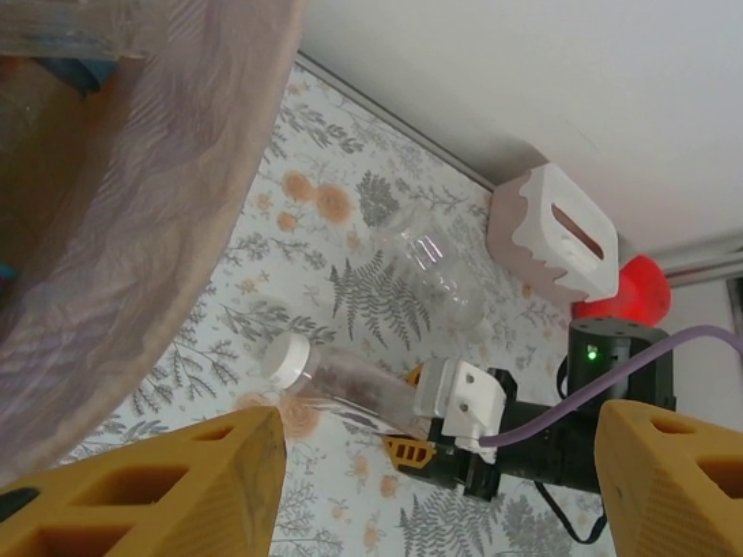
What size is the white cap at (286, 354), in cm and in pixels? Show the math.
Physical size ≈ 3.9 cm
Opposite edges: (273, 383), (297, 334)
Size in pixels = √((297 − 273)² + (383 − 334)²) = 55 px
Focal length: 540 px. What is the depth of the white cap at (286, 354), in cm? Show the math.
Distance from the camera = focal length × physical size ÷ size in pixels = 540 × 3.9 ÷ 55 = 38.3 cm
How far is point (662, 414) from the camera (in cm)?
8.3
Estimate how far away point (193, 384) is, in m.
0.38
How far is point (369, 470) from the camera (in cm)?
47.3
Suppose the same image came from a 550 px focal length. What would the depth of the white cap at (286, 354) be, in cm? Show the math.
Distance from the camera = focal length × physical size ÷ size in pixels = 550 × 3.9 ÷ 55 = 39.0 cm
